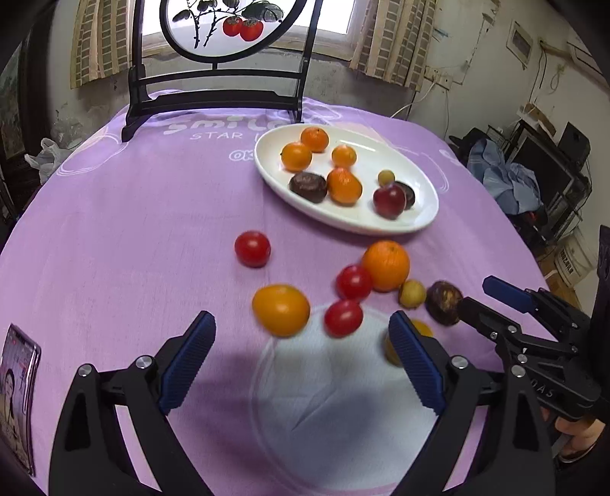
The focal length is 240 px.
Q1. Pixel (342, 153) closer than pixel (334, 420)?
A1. No

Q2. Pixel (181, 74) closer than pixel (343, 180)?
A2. No

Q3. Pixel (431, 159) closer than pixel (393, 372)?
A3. No

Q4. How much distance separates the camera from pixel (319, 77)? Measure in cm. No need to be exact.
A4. 85 cm

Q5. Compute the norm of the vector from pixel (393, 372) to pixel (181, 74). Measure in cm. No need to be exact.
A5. 55 cm

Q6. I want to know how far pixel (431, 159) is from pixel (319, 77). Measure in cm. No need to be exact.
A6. 76 cm

